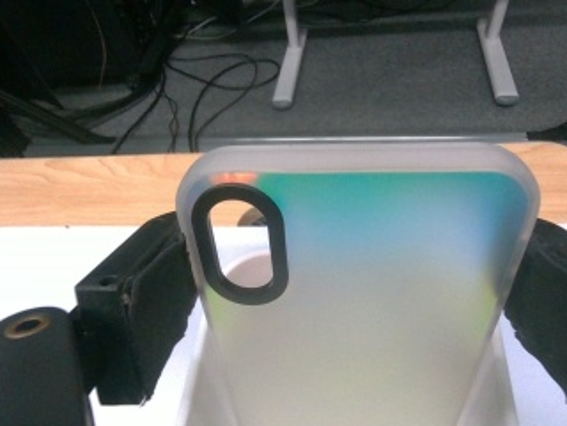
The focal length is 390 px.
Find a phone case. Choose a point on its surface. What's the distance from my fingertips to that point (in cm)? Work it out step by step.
Where the fingertips would meet: at (336, 234), depth: about 11.2 cm
Phone case: at (351, 341), depth: about 9.1 cm
Forward = object depth - fingertip depth = 9.1 - 11.2 = -2.1 cm
Right of the fingertips: about 0.2 cm
Down from the fingertips: about 2.4 cm
Distance = sqrt(forward^2 + right^2 + down^2) = sqrt((-2.1)^2 + 0.2^2 + 2.4^2) = 3.2 cm
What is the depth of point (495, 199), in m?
0.072
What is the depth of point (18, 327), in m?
0.062
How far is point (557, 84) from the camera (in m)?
1.296
